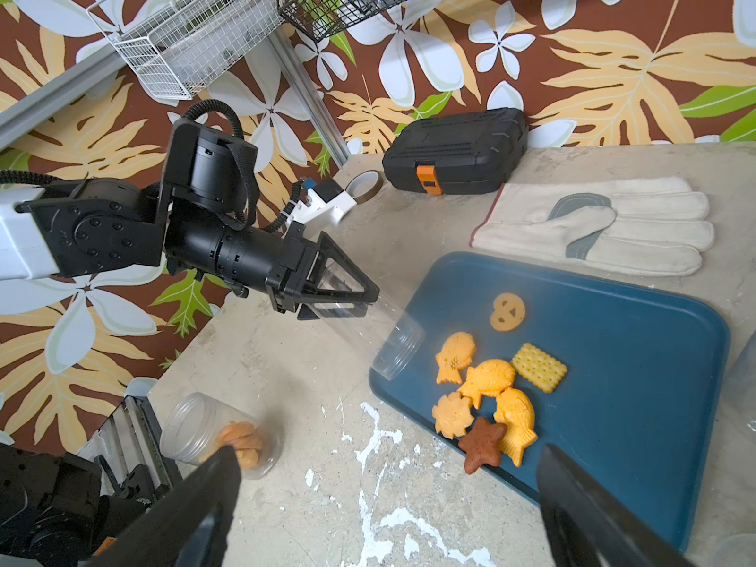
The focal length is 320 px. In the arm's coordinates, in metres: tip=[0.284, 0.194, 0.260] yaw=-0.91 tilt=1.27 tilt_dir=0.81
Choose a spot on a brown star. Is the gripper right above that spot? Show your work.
Brown star: pixel (479, 442)
Spot straight below the gripper: (519, 562)
Error right in the picture: about -0.008 m
Error up in the picture: about 0.079 m
Picture right, in the arm's axes = (cos(yaw), sin(yaw)) = (cos(-0.91), sin(-0.91)) = (0.614, -0.790)
Picture up, in the arm's axes = (-sin(yaw), cos(yaw)) = (0.790, 0.614)
Move = error right * picture right + error up * picture up = -0.008 * (0.614, -0.790) + 0.079 * (0.790, 0.614) = (0.057, 0.055) m
Goal = tip + move = (0.284, 0.194) + (0.057, 0.055) = (0.341, 0.249) m
Distance to move = sqrt(0.057^2 + 0.055^2) = 0.079 m
Lined up (within 0.02 m)? 0.079 >= 0.02, so no
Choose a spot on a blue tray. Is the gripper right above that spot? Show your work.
Blue tray: pixel (640, 343)
Spot straight below the gripper: (519, 562)
Error right in the picture: about 0.153 m
Error up in the picture: about 0.143 m
Picture right, in the arm's axes = (cos(yaw), sin(yaw)) = (cos(-0.91), sin(-0.91)) = (0.614, -0.790)
Picture up, in the arm's axes = (-sin(yaw), cos(yaw)) = (0.790, 0.614)
Move = error right * picture right + error up * picture up = 0.153 * (0.614, -0.790) + 0.143 * (0.790, 0.614) = (0.207, -0.033) m
Goal = tip + move = (0.284, 0.194) + (0.207, -0.033) = (0.491, 0.161) m
Distance to move = sqrt(0.207^2 + (-0.033)^2) = 0.210 m
Lined up (within 0.02 m)? 0.210 >= 0.02, so no
